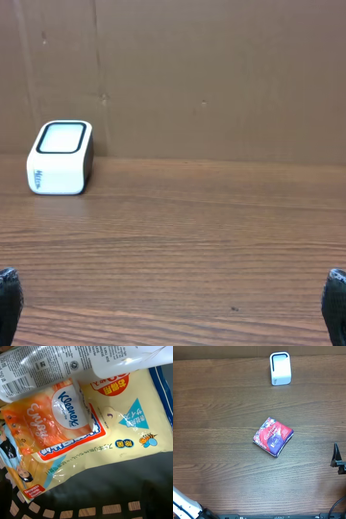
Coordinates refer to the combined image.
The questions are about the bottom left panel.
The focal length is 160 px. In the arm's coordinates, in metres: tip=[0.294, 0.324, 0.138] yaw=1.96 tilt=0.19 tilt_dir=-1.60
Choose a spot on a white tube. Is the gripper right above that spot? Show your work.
White tube: at (136, 357)
Spot straight below the gripper: (86, 436)
Gap right in the image ≈ 0.041 m
Gap up in the image ≈ 0.078 m
Image right, in the arm's axes = (cos(yaw), sin(yaw)) = (cos(1.96), sin(1.96)) = (-0.379, 0.925)
Image up, in the arm's axes = (-sin(yaw), cos(yaw)) = (-0.925, -0.379)
Move = gap right × image right + gap up × image up = 0.041 × (-0.379, 0.925) + 0.078 × (-0.925, -0.379) = (-0.088, 0.008) m
Goal = tip + move = (0.294, 0.324) + (-0.088, 0.008) = (0.206, 0.332) m
Distance to move = √((-0.088)² + 0.008²) = 0.088 m
Lined up (within 0.02 m)? 0.088 ≥ 0.02, so no
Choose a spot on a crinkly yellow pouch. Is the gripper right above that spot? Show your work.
Crinkly yellow pouch: at (136, 428)
Spot straight below the gripper: (86, 436)
Gap right in the image ≈ 0.051 m
Gap up in the image ≈ 0.011 m
Image right, in the arm's axes = (cos(yaw), sin(yaw)) = (cos(1.96), sin(1.96)) = (-0.379, 0.925)
Image up, in the arm's axes = (-sin(yaw), cos(yaw)) = (-0.925, -0.379)
Move = gap right × image right + gap up × image up = 0.051 × (-0.379, 0.925) + 0.011 × (-0.925, -0.379) = (-0.030, 0.043) m
Goal = tip + move = (0.294, 0.324) + (-0.030, 0.043) = (0.264, 0.367) m
Distance to move = √((-0.030)² + 0.043²) = 0.052 m
Lined up (within 0.02 m)? 0.052 ≥ 0.02, so no
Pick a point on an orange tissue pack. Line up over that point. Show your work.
Orange tissue pack: at (54, 418)
Spot straight below the gripper: (86, 436)
Gap right in the image ≈ -0.026 m
Gap up in the image ≈ 0.028 m
Image right, in the arm's axes = (cos(yaw), sin(yaw)) = (cos(1.96), sin(1.96)) = (-0.379, 0.925)
Image up, in the arm's axes = (-sin(yaw), cos(yaw)) = (-0.925, -0.379)
Move = gap right × image right + gap up × image up = -0.026 × (-0.379, 0.925) + 0.028 × (-0.925, -0.379) = (-0.016, -0.035) m
Goal = tip + move = (0.294, 0.324) + (-0.016, -0.035) = (0.278, 0.289) m
Distance to move = √((-0.016)² + (-0.035)²) = 0.038 m
Already lined up (within 0.02 m)? 0.038 ≥ 0.02, so no
